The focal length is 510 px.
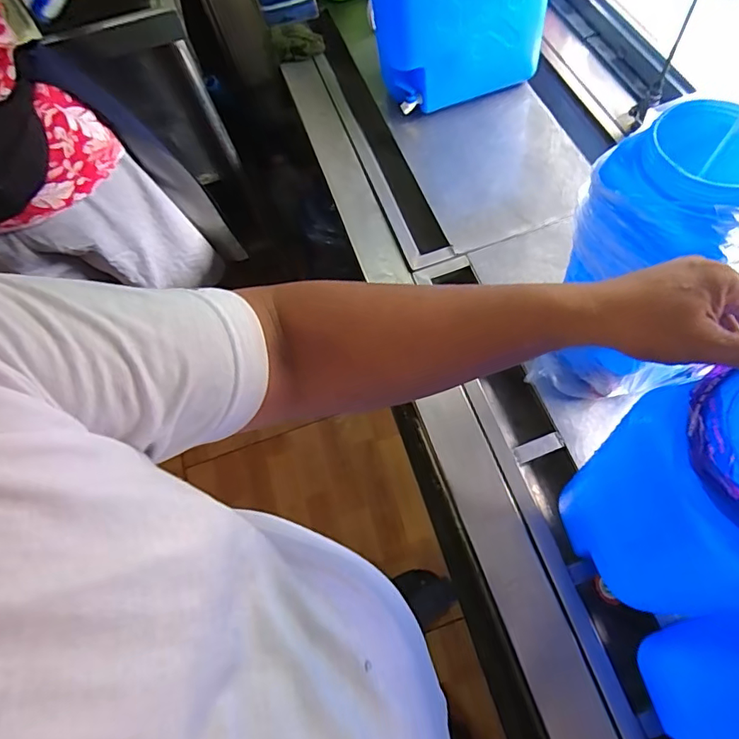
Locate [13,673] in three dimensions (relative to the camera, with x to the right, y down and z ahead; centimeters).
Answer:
(-10.7, 9.3, 17.3)

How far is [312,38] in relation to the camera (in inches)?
45.66

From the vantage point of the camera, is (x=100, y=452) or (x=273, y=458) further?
(x=273, y=458)

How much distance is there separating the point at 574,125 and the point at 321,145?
0.647 meters

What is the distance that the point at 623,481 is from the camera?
1.430ft

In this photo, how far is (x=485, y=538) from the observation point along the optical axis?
1.189 m

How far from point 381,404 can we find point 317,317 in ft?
0.272

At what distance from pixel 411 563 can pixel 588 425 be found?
27.32 inches

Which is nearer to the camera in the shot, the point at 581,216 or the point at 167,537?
the point at 167,537

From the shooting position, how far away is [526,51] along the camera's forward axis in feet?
3.151

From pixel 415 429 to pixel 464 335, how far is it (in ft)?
3.577

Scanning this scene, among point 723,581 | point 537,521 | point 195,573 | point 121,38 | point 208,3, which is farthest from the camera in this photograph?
point 208,3

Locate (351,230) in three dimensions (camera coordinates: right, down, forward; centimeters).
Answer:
(-3.0, -28.7, 102.9)

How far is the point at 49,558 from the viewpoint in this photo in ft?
0.637

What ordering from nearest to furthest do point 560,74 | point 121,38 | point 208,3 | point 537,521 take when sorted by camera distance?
point 537,521 → point 121,38 → point 560,74 → point 208,3

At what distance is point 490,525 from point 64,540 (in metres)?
1.113

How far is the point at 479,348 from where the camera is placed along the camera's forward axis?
1.086 feet

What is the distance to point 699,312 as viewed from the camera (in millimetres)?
288

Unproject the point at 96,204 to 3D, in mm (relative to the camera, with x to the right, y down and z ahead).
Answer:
(-470, -292, 932)

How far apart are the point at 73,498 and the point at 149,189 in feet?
3.145

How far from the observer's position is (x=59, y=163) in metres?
0.864

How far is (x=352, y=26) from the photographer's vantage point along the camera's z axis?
1136mm
